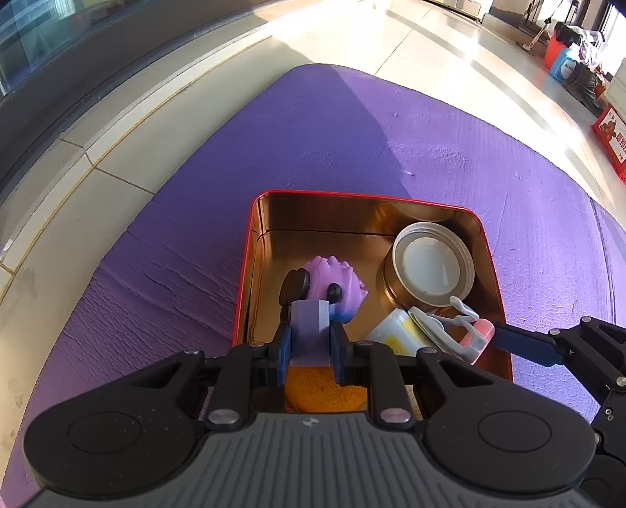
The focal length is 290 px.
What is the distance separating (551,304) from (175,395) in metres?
0.359

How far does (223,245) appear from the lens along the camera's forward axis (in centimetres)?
25.2

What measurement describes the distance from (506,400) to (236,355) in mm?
81

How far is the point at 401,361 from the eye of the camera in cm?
9.4

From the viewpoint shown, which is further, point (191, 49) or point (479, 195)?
point (191, 49)

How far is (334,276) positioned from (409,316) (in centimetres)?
5.6

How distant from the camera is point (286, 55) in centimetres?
48.9

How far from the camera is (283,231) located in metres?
0.248

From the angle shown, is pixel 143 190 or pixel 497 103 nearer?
pixel 143 190

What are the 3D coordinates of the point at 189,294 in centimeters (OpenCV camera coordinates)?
(-10.0, 2.8, 22.9)

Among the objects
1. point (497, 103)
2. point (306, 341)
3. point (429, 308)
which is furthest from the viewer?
point (497, 103)

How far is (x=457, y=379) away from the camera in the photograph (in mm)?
78

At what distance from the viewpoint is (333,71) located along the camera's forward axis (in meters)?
0.422

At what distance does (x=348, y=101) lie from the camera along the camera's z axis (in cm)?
37.5

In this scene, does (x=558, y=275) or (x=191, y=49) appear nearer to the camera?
(x=558, y=275)

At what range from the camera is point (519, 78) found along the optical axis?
0.653 meters

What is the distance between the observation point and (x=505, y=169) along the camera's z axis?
341mm

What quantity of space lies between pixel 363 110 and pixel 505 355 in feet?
1.142

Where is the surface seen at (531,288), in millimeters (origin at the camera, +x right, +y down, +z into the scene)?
(243, 30, 252)

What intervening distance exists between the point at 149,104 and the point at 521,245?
1.825 feet

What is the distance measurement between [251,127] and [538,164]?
462mm

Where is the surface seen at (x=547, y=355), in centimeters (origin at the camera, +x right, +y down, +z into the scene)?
(13.5, 5.4, 11.8)

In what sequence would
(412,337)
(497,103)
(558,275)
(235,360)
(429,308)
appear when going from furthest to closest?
(497,103)
(558,275)
(429,308)
(412,337)
(235,360)
